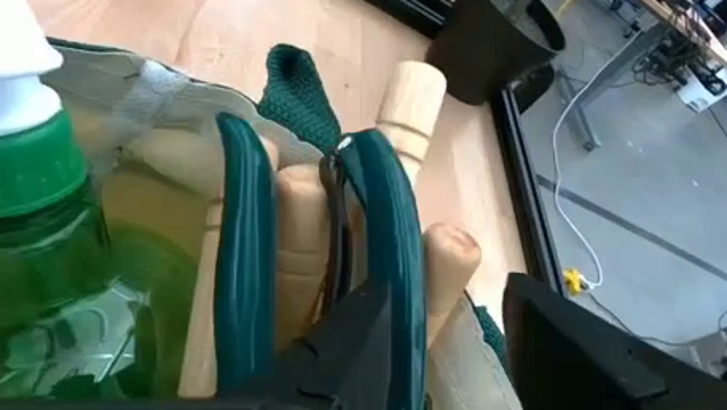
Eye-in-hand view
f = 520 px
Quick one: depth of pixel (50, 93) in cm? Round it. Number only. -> 11
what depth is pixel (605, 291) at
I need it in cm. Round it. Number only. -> 211
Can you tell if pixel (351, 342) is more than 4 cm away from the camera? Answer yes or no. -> Yes.
